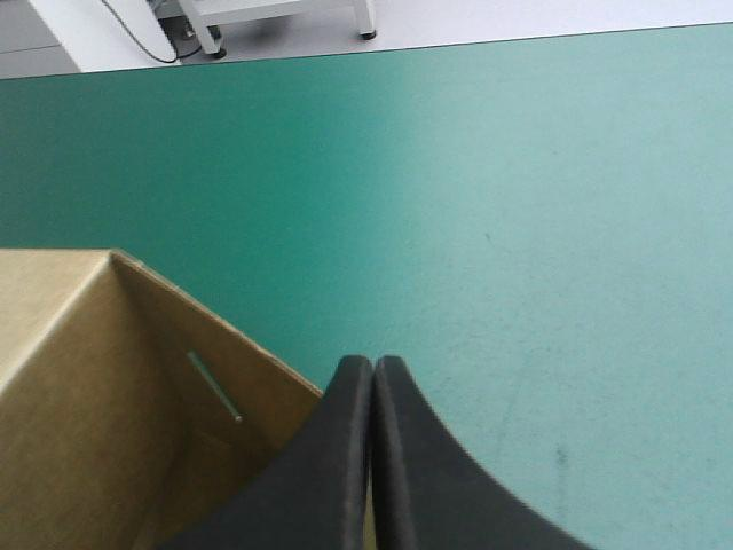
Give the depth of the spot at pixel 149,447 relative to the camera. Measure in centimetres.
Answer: About 27.6cm.
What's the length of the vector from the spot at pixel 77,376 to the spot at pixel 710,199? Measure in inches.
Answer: About 14.6in.
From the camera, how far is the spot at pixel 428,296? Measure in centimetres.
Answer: About 36.2cm.
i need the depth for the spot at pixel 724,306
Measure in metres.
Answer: About 0.321m.
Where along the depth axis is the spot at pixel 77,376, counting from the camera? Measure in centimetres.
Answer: About 20.3cm.
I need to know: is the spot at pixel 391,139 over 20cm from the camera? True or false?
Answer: True.
